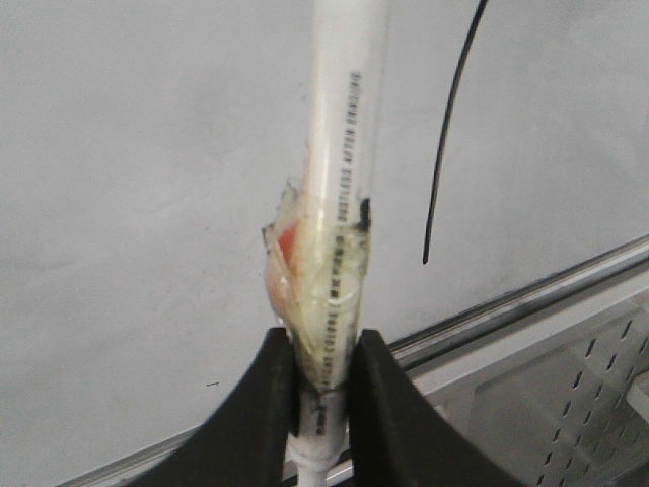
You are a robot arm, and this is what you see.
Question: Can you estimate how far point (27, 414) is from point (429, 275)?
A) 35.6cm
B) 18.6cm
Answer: B

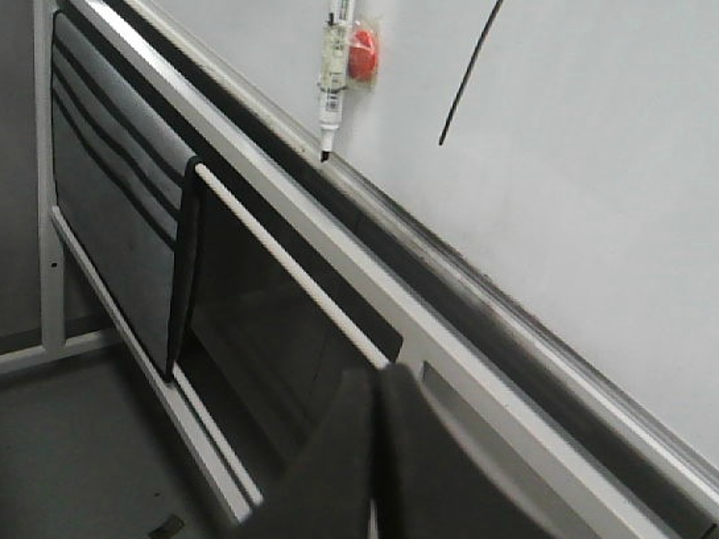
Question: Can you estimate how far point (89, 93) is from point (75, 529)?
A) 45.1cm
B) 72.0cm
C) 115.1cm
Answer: B

